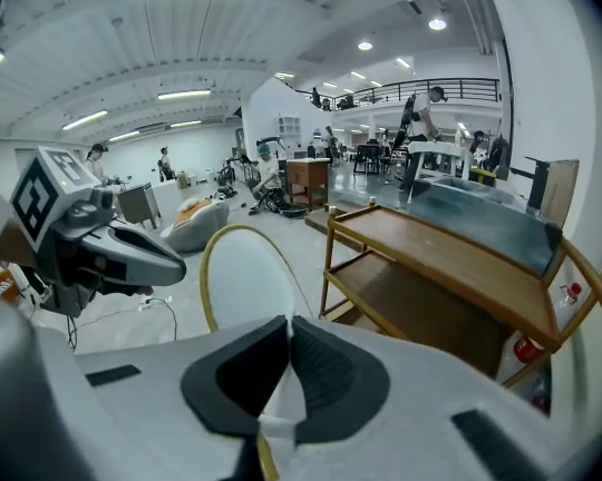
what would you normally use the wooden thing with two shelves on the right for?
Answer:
it's normally used for holding or moving things around on its shelves.
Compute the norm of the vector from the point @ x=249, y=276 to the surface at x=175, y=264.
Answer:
0.09 m.
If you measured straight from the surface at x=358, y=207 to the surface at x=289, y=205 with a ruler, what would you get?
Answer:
1.04 m.
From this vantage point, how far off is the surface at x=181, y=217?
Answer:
1.60 m.
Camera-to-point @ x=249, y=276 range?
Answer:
0.13 m.
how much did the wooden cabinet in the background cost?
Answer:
can't tell from the photo
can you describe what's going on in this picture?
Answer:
it's a wide-angle view from a gripper in a big white indoor space, with a wooden shelf unit on the right, another gripper device with a black and white marker on the left, and people and equipment in the background.
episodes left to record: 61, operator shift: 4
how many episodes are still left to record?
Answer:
61 episodes
